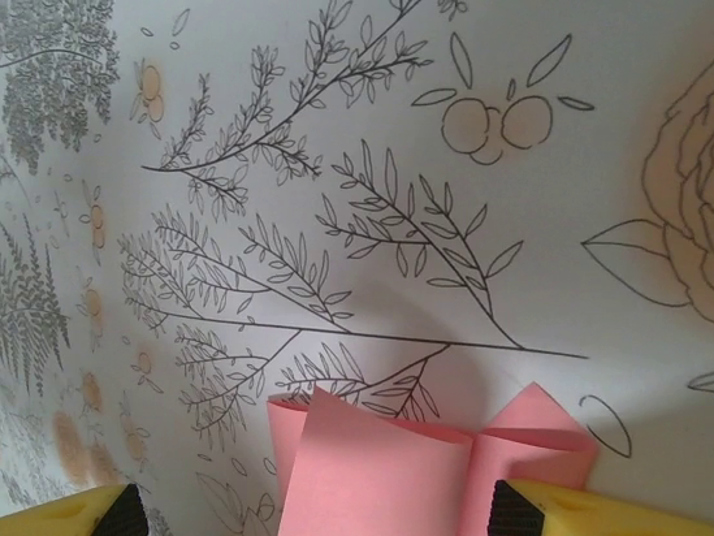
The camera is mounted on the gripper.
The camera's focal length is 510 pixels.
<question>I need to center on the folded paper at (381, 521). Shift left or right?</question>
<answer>right</answer>
